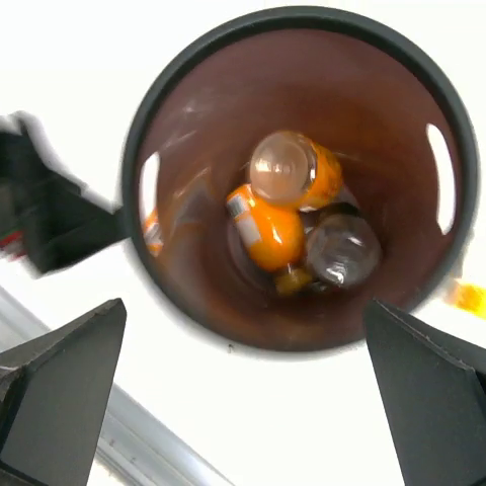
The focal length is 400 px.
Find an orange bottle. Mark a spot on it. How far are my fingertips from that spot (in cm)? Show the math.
Where the fingertips would meet: pixel (242, 308), depth ≈ 14.9 cm
Orange bottle: pixel (296, 174), depth ≈ 30.0 cm
Ahead = object depth - fingertip depth = 30.0 - 14.9 = 15.1 cm
Right of the fingertips ≈ 3.8 cm
Down from the fingertips ≈ -7.7 cm
Distance = √(ahead² + right² + down²) = √(15.1² + 3.8² + (-7.7)²) = 17.4 cm
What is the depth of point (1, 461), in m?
0.075
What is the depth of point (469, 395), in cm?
7.8
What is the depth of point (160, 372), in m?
0.462
